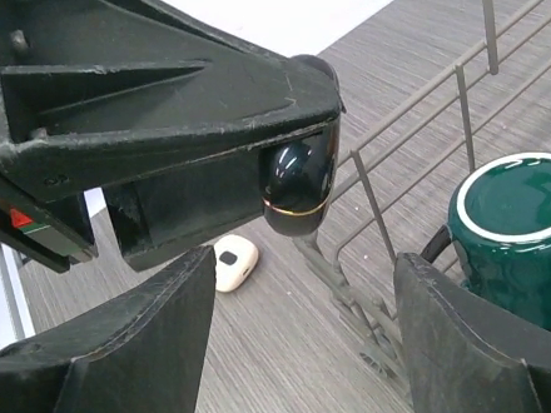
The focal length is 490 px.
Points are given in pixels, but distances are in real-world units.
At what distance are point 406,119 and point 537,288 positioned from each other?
291 mm

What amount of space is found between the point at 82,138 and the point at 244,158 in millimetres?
78

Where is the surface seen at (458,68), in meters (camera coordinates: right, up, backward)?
(0.111, 0.084, -0.288)

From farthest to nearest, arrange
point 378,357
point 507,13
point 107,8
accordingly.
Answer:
point 507,13
point 378,357
point 107,8

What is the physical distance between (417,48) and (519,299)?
39.8 centimetres

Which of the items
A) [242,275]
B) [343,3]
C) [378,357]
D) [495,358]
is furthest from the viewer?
[343,3]

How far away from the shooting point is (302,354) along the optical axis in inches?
14.95

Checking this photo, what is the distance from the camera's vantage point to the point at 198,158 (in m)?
0.125

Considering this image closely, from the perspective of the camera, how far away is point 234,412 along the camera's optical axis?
37.1 centimetres

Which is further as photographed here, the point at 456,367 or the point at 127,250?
the point at 127,250

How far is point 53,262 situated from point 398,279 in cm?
10.2

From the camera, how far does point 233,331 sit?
417 mm

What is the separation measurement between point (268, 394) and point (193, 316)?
0.885ft

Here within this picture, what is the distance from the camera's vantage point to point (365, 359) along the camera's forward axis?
357 mm

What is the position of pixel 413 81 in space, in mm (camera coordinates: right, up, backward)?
(154, 138, -535)

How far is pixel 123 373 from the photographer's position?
0.081m

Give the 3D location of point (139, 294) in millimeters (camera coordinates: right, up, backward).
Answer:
(-29, -19, -108)

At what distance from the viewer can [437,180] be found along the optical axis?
17.18 inches

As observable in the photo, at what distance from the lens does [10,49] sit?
0.122m

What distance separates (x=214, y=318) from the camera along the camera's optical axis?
0.432 meters

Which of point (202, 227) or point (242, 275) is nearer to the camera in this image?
point (202, 227)

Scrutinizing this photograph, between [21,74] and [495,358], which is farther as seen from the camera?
[21,74]

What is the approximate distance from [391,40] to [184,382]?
0.566 meters
